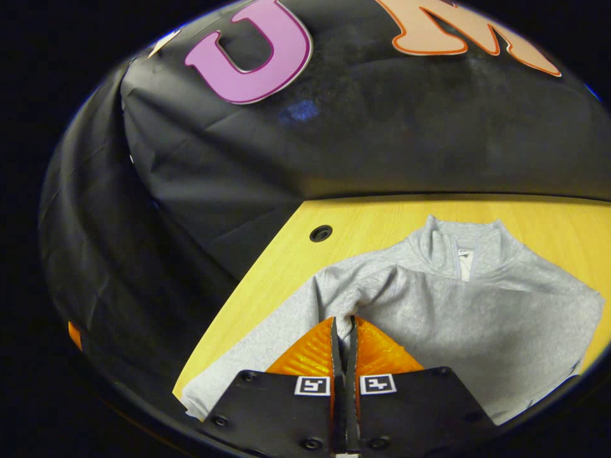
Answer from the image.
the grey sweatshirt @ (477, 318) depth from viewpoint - 145 mm
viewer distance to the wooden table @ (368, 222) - 411 mm
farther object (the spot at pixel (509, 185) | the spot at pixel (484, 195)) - the spot at pixel (484, 195)
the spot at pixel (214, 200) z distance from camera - 618 mm
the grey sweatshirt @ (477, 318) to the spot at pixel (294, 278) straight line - 310 mm
